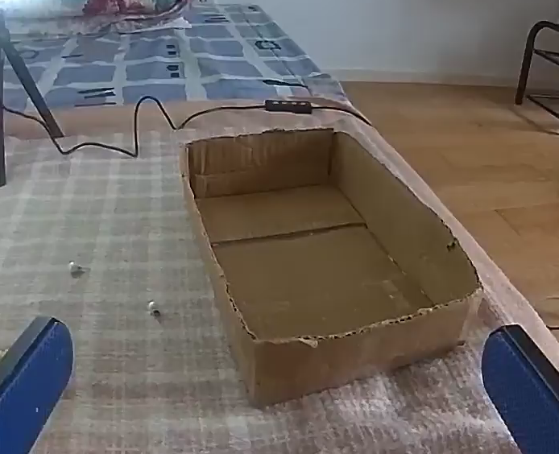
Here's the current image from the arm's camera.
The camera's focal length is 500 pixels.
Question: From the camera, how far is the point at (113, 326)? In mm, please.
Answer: 351 mm.

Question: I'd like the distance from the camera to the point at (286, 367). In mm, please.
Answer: 285 mm.

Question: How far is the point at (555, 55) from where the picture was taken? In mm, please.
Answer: 1730 mm.

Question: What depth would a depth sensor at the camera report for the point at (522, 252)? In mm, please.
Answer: 1029 mm.

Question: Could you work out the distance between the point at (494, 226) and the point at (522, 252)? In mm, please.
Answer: 108 mm.

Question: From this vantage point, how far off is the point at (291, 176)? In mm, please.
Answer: 517 mm.

